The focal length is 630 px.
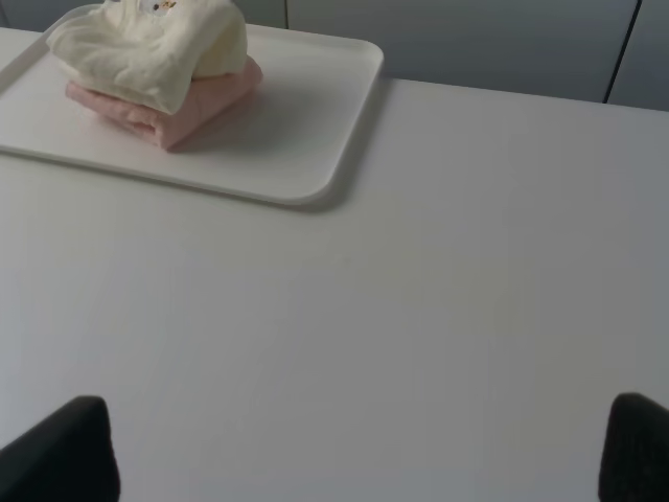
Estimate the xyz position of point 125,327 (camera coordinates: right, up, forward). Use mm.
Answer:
(-148, -52, 449)

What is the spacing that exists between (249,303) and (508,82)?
437 mm

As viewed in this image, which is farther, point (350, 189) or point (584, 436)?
point (350, 189)

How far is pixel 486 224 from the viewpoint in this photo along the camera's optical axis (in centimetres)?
52.0

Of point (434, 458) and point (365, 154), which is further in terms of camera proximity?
point (365, 154)

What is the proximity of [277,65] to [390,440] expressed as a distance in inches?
16.88

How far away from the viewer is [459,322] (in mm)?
455

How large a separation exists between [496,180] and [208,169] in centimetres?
25.2

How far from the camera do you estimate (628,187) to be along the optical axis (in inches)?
21.66

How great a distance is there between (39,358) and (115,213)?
13.7cm

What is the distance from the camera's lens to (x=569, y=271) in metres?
0.488

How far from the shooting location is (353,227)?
515mm

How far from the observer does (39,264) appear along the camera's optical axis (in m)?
0.487

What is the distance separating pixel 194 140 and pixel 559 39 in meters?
0.396

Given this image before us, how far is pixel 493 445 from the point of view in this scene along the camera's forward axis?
393 millimetres

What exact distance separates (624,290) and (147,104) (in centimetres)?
41.4

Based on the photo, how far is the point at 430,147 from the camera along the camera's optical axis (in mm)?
583

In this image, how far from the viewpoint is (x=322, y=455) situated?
387mm

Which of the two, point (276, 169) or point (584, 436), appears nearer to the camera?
point (584, 436)

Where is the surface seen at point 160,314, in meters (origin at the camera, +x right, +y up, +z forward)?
(-0.126, -0.044, 0.456)

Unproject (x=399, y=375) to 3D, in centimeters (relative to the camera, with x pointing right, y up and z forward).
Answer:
(4.2, -8.2, 42.5)
